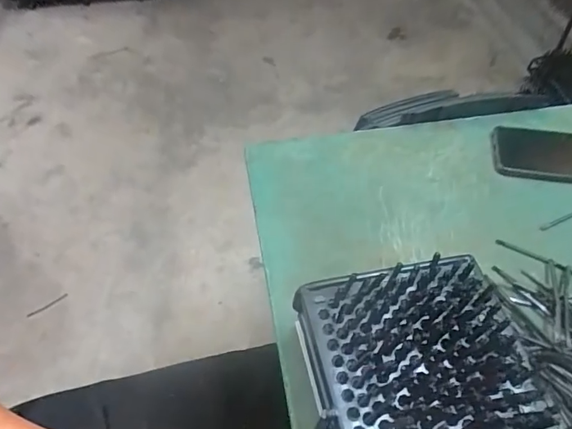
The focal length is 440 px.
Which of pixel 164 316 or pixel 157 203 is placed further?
pixel 157 203

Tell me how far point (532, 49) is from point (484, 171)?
4.485 ft

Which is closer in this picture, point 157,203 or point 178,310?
point 178,310

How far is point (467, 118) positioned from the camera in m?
0.571

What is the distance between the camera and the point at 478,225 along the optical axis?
1.540 ft

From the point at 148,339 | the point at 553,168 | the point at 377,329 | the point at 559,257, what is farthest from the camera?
the point at 148,339

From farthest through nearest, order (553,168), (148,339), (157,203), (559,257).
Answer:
(157,203)
(148,339)
(553,168)
(559,257)

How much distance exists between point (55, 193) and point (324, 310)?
4.188 ft

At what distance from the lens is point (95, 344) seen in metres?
1.047

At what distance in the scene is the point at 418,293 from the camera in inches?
12.42

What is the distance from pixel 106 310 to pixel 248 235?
0.399 m

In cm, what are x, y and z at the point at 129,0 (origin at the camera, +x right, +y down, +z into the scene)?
(-62.7, -85.8, 185.0)

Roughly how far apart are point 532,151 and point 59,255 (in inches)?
44.72

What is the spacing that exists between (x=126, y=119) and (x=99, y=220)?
1.382 ft

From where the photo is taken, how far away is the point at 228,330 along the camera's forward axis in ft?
3.372

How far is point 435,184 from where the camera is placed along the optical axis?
509mm

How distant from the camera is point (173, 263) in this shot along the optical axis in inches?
45.28

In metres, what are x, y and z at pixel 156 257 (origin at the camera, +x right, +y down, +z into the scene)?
(-0.337, 0.113, 1.152)

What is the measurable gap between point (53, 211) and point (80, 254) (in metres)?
0.224

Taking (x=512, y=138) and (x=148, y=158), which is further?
(x=148, y=158)

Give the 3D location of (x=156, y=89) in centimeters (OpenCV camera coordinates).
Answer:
(-44.3, -42.5, 155.6)

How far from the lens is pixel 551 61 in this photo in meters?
1.363

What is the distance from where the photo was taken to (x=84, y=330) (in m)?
1.065
